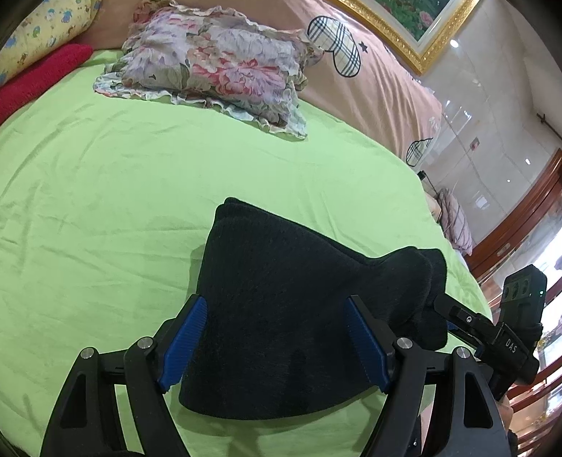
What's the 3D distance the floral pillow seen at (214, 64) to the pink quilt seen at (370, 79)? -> 19.4 inches
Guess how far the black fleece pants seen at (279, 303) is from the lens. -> 6.0 inches
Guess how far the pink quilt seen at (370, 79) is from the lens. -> 21.8 inches
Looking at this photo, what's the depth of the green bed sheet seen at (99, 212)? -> 6.3 inches
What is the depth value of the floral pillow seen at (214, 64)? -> 13.1 inches
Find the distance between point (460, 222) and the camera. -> 49.1 inches
